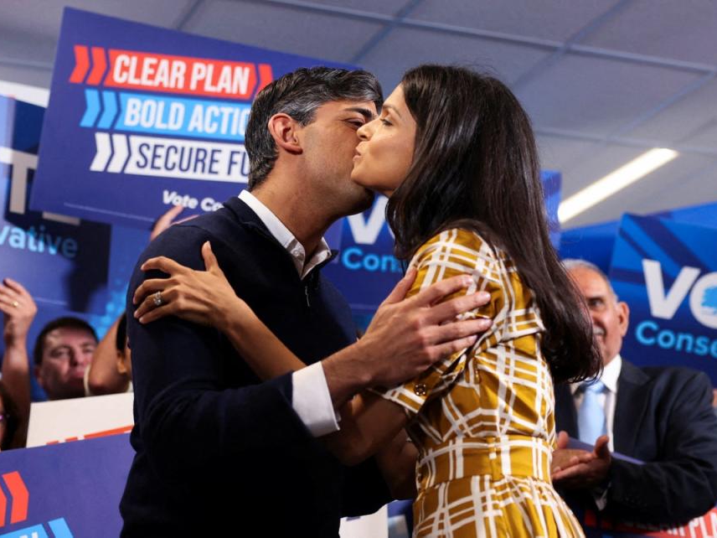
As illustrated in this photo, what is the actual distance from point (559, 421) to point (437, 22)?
9.81ft

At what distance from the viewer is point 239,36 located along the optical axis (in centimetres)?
582

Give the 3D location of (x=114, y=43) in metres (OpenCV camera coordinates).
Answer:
(-0.76, -0.70, 3.26)

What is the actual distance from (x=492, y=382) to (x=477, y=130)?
0.42 m

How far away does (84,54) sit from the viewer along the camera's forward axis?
3224 millimetres

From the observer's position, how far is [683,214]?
5692 millimetres

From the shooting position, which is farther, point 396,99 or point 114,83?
point 114,83

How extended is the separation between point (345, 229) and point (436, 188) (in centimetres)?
201

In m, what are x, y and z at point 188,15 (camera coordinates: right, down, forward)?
(-0.91, -1.35, 5.60)

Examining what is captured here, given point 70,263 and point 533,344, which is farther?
point 70,263

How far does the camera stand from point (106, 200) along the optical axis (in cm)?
318

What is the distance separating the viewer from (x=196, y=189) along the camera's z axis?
3.28 m

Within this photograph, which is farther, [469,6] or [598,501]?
[469,6]

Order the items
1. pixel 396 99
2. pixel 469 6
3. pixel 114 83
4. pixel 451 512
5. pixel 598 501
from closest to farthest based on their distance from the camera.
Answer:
pixel 451 512, pixel 396 99, pixel 598 501, pixel 114 83, pixel 469 6

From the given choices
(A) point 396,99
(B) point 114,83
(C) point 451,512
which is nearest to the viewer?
(C) point 451,512

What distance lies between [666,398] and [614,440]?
20 centimetres

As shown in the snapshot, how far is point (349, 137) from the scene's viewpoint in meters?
2.23

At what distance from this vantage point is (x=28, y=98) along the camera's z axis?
3.66m

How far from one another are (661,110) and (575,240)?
4865 mm

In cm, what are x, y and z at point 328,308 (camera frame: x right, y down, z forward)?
(-6, 8, 206)

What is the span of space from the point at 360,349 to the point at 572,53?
15.8 ft

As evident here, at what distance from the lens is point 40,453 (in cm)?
248

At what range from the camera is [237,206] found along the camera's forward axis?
6.58ft
